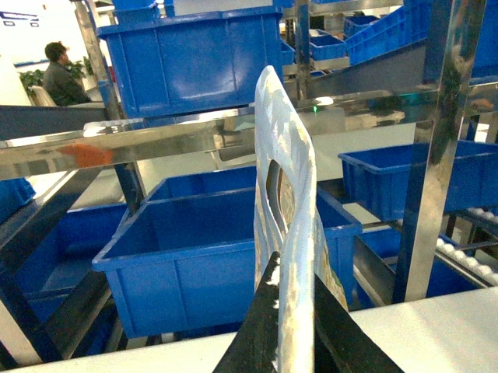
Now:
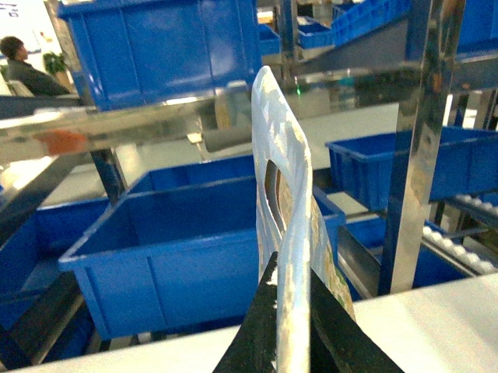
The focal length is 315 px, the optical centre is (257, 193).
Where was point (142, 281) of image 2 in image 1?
[168, 283]
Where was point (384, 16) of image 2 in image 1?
[399, 36]
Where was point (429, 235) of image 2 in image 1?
[441, 247]
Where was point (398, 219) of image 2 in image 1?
[412, 230]
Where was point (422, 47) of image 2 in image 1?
[439, 71]
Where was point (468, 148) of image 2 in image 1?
[480, 162]
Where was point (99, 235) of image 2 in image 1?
[126, 239]
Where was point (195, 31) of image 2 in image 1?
[222, 49]
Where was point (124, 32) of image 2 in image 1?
[157, 50]
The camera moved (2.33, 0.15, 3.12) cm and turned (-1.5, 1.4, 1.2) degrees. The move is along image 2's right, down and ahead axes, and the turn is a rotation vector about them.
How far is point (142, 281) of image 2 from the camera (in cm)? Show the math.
In image 1: (168, 283)
Lens distortion: small
With the camera's turn undone = (168, 283) rotated by (1.5, -1.4, -1.2) degrees = (162, 277)
Parallax in x = 162 - 142 = 20 px
Pixels from centre = 162 - 257 = -95 px
Depth = (focal length × move right - pixels from centre × move ahead) / parallax = (315 × 2.33 - (-95) × 3.12) / 20 = (733.95 - (-296.4)) / 20 = 1030.35 / 20 = 51.5 cm
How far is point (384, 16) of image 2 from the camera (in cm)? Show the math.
In image 1: (399, 36)
Lens distortion: small
With the camera's turn undone = (399, 36) rotated by (1.5, -1.4, -1.2) degrees = (388, 24)
Parallax in y = 24 - 16 = 8 px, too small to triangulate
Estimated depth ≈ 66.7 cm
